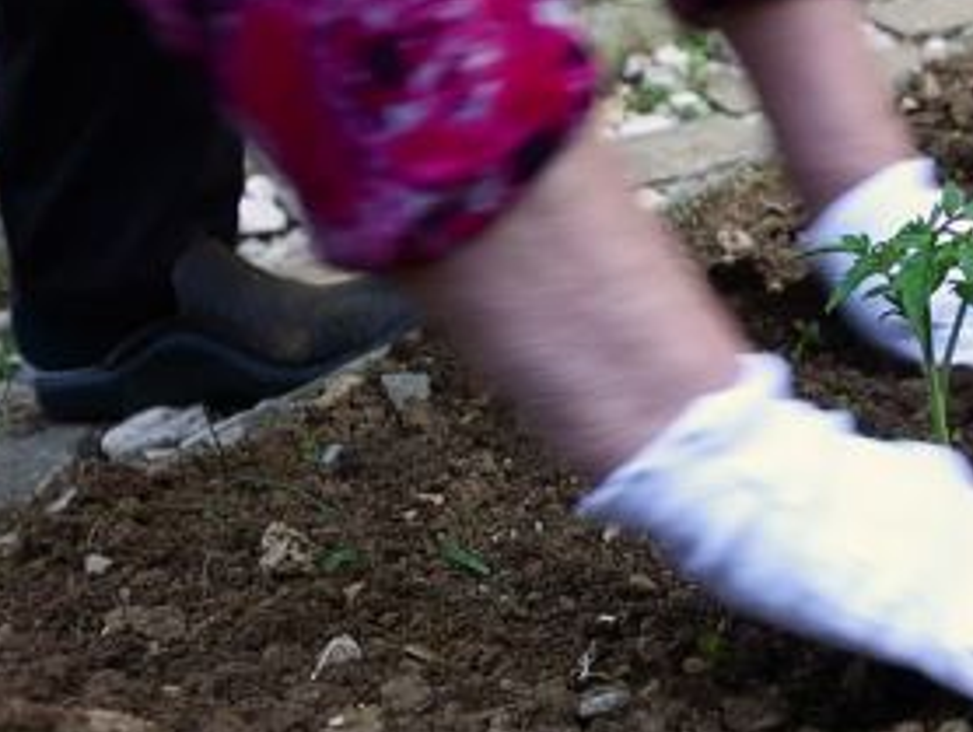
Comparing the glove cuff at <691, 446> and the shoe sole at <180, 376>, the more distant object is the shoe sole.
